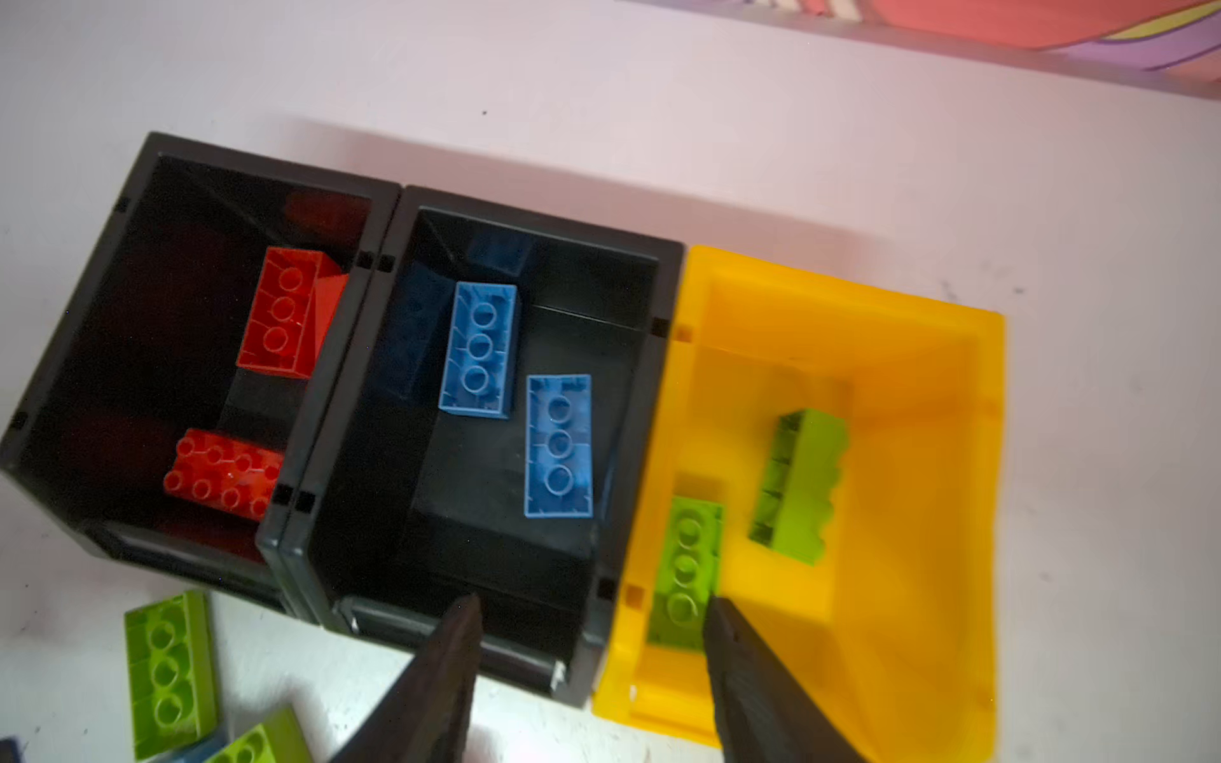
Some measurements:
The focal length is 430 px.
- Which one, the small green brick at (172, 685) or the blue lego at (557, 395), is not the leftmost of the two?
= the blue lego
- Should I advise someone starting from the small green brick at (172, 685) to search to the left in the image for the blue lego at (557, 395)?
= no
- Panning which way, left or right, would carry the yellow bin at (875, 624) out of view before it ever reaches the centre?
= left
- Should a person facing the camera turn right to look at the yellow bin at (875, 624)?
= no
